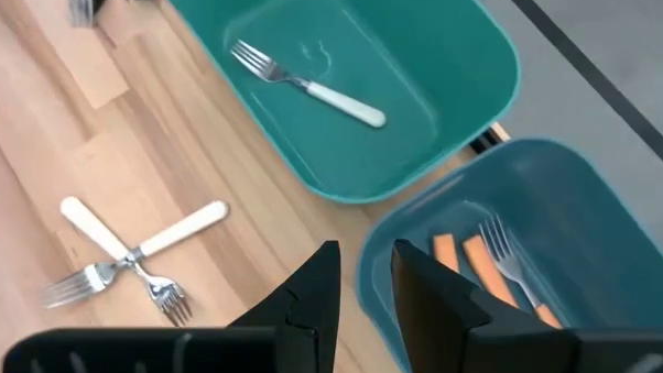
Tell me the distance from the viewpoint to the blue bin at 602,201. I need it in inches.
9.6 inches
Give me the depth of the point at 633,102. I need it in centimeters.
133.4 centimeters
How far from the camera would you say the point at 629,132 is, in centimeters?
130.7 centimeters
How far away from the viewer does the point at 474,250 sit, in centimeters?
33.6 centimeters
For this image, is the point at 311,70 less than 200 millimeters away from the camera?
nope
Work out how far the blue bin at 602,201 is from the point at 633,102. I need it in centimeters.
148.5 centimeters
